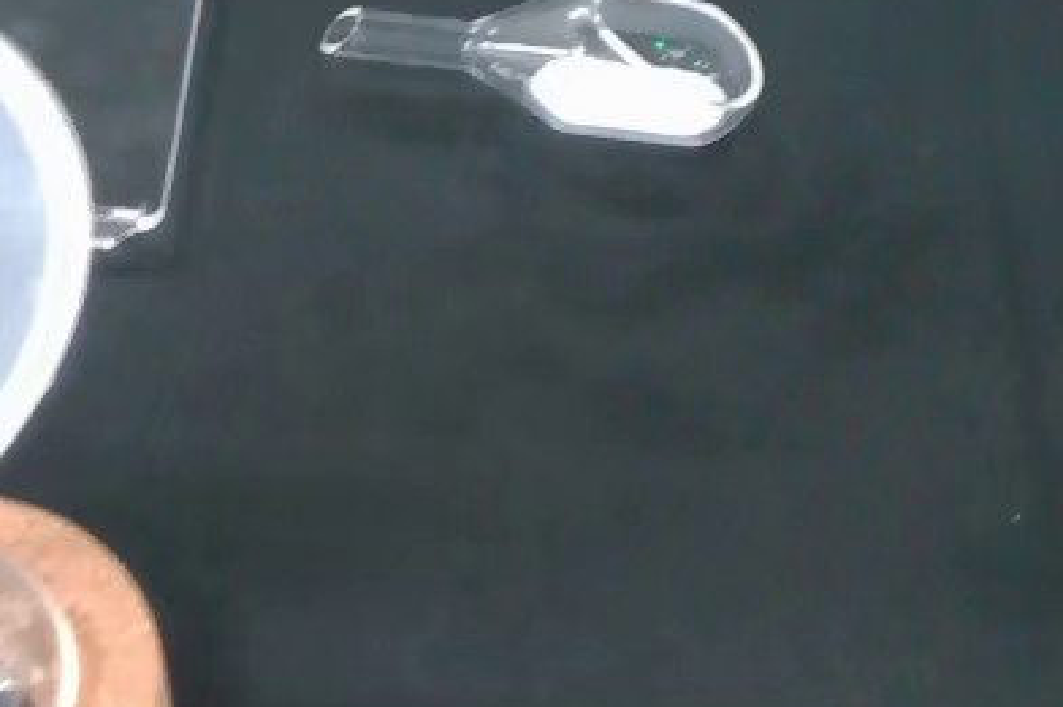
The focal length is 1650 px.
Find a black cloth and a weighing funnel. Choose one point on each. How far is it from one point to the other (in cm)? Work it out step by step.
Black cloth: at (787, 581), depth ≈ 35.2 cm
Weighing funnel: at (587, 58), depth ≈ 41.5 cm
Offset in the image plane ≈ 13.1 cm
Depth offset = 41.5 - 35.2 = 6.3 cm
Straight-line distance = √(offset in the image plane² + depth offset²) = √(13.1² + 6.3²) = 14.5 cm
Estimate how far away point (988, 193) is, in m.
0.408
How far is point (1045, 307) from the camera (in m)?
0.392
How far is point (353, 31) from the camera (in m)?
0.423
